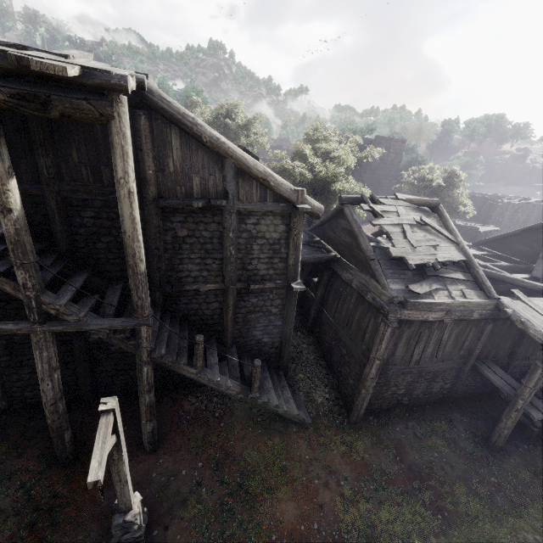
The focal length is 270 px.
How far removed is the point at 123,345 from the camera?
7.46 metres

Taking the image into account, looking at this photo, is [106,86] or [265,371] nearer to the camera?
[106,86]

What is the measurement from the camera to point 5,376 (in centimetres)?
906

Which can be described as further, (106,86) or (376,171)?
(376,171)

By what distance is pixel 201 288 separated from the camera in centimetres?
963

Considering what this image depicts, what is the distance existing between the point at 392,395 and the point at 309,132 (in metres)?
19.1

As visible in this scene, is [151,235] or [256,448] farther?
[256,448]

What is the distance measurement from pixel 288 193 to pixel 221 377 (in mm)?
6546

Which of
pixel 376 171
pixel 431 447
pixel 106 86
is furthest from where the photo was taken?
pixel 376 171

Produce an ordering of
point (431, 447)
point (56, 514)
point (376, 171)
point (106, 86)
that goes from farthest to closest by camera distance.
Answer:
point (376, 171), point (431, 447), point (56, 514), point (106, 86)

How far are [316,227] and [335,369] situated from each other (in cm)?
785

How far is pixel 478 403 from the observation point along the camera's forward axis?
1270 cm

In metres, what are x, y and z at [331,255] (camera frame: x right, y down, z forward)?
(3.01, -0.79, 13.66)

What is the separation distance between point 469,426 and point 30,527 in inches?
610

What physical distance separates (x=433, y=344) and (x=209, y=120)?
2216 centimetres

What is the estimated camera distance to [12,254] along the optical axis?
5887 millimetres

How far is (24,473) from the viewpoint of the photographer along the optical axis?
8.02 meters

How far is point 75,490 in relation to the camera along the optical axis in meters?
7.89

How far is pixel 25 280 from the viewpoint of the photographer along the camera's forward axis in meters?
6.13

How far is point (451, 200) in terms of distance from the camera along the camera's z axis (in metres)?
24.9

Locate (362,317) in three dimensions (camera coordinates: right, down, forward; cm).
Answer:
(372, 189, 1107)

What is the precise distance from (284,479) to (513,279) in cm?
1353

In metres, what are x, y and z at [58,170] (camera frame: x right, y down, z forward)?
(-5.77, -2.72, 7.34)
